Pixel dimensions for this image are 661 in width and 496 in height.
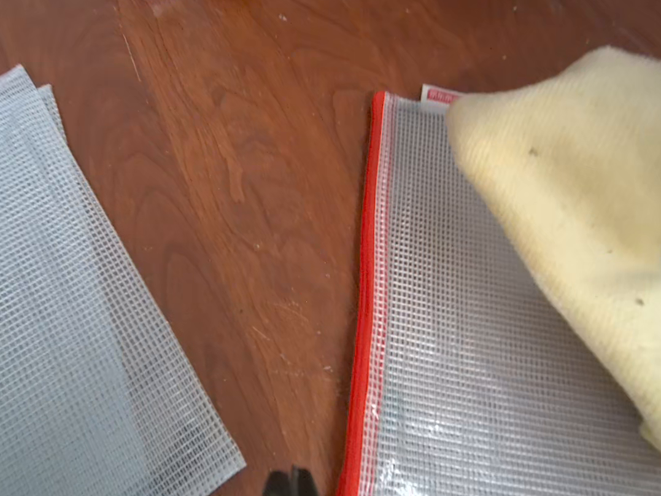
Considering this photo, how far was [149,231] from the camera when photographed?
21.3 centimetres

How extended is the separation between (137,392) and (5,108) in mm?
173

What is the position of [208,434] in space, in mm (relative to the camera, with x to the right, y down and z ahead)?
(-57, 80, 187)

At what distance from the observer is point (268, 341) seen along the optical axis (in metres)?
0.20

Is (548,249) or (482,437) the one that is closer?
(548,249)

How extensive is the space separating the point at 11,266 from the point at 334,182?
0.17 meters

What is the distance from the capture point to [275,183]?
0.769 feet

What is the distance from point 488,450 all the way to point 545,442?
1.13 inches

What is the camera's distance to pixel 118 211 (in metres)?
0.21

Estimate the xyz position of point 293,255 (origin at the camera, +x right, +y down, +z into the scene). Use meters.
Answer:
(-0.021, 0.004, 0.222)

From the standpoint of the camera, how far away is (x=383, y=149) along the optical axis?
24.5cm

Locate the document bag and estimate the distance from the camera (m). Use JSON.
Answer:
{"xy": [509, 412], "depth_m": 0.212}

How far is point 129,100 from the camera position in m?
0.24

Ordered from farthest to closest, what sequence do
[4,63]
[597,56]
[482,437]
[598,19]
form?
[598,19]
[4,63]
[482,437]
[597,56]

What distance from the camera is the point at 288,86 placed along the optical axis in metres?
0.26

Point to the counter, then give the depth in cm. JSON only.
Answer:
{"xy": [253, 158], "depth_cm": 23.8}

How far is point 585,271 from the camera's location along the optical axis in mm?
169

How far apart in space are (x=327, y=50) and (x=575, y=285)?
0.20 m
